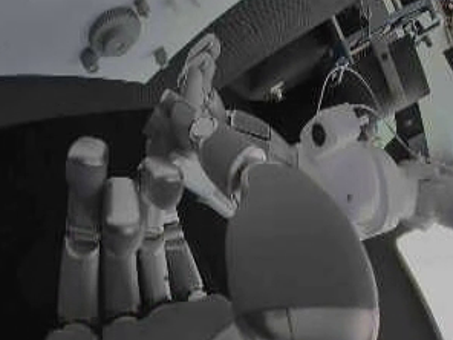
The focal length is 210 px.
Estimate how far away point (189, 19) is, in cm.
26.0
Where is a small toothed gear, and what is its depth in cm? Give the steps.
Position in the image: (114, 32)
Edges: (114, 8), (114, 55)
Size in pixels = 55 - 8 = 47 px
True size ≈ 4.3 cm
Depth = focal length × true size / size in pixels = 210 × 4.3 / 47 = 19.2 cm
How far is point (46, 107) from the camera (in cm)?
24.2
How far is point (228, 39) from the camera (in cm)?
39.0
